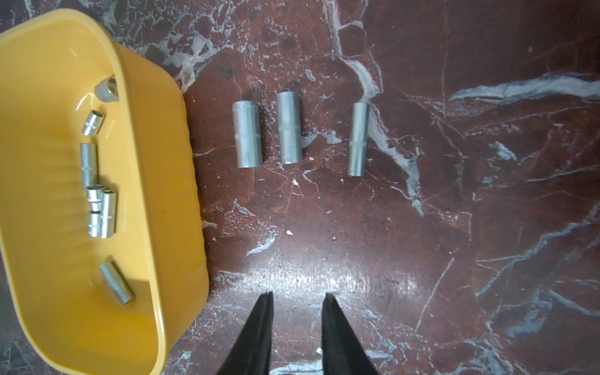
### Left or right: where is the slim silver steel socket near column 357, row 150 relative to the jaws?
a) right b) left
a) right

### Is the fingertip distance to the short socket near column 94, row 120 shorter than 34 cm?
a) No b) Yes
b) Yes

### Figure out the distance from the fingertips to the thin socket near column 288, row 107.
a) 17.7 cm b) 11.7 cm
b) 11.7 cm

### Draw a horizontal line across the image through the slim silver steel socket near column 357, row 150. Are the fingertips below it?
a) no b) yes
b) yes

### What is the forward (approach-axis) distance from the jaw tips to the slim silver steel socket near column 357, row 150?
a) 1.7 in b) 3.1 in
b) 3.1 in

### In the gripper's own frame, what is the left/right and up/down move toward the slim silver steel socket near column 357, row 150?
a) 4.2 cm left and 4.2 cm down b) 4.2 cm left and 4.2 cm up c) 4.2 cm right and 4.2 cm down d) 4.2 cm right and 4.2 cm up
d) 4.2 cm right and 4.2 cm up

